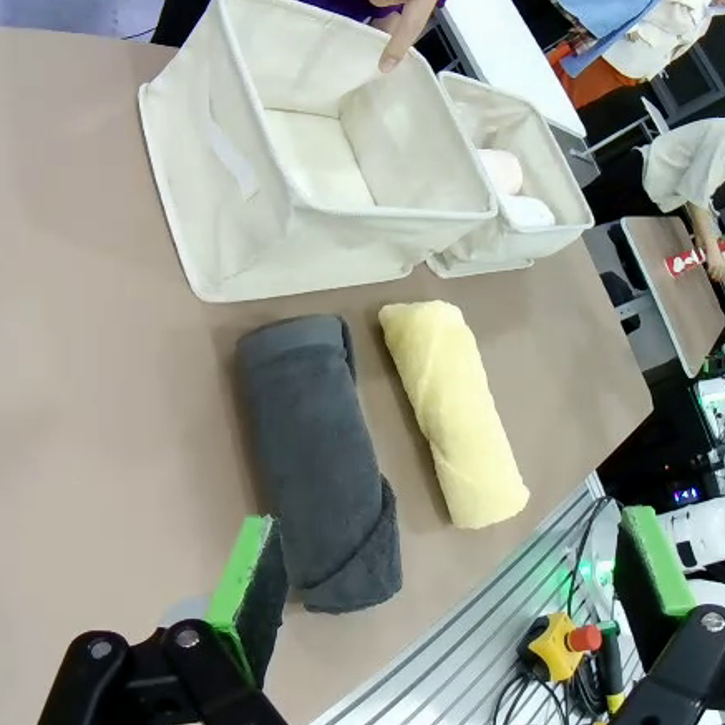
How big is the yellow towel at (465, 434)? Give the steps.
Real size ≈ 21.1 cm
Opposite edges: (417, 305), (497, 521)
Size in the image = √((497 - 417)² + (521 - 305)²) = 230 px
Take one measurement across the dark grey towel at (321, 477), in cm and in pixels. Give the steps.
Real size ≈ 20.1 cm
Opposite edges: (279, 322), (358, 608)
Size in the image = √((358 - 279)² + (608 - 322)²) = 297 px
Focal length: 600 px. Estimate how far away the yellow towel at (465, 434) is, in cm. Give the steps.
Depth = focal length · real size / size in the image = 600 · 21.1 / 230 = 55.0 cm
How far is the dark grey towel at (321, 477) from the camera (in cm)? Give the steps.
Depth = focal length · real size / size in the image = 600 · 20.1 / 297 = 40.6 cm
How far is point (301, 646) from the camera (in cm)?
39.1
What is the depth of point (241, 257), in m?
0.412
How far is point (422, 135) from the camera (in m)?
0.611
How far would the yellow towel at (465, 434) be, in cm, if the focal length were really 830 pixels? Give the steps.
Depth = focal length · real size / size in the image = 830 · 21.1 / 230 = 76.1 cm
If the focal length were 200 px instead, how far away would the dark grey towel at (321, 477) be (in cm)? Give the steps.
Depth = focal length · real size / size in the image = 200 · 20.1 / 297 = 13.5 cm
